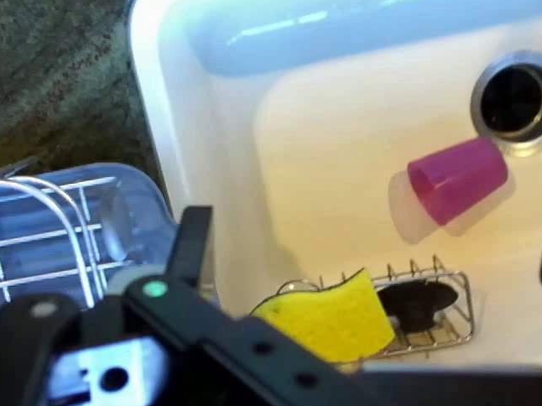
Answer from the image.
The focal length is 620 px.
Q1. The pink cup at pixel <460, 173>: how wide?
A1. The pink cup at pixel <460, 173> measures 0.067m across.

